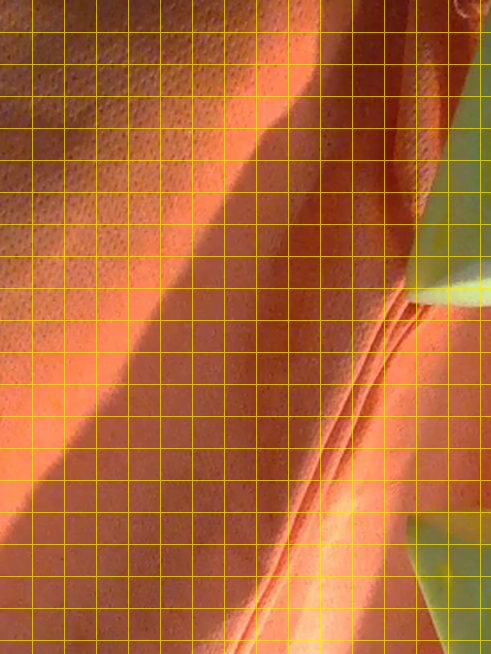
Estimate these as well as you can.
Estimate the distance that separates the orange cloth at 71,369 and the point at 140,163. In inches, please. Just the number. 2
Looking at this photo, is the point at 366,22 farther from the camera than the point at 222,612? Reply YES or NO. NO.
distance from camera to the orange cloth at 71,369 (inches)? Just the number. 6
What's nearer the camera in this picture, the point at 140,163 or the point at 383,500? point at 140,163
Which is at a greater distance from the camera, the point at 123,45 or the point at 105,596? point at 105,596
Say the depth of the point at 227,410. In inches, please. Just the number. 6
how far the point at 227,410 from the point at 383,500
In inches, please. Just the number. 2
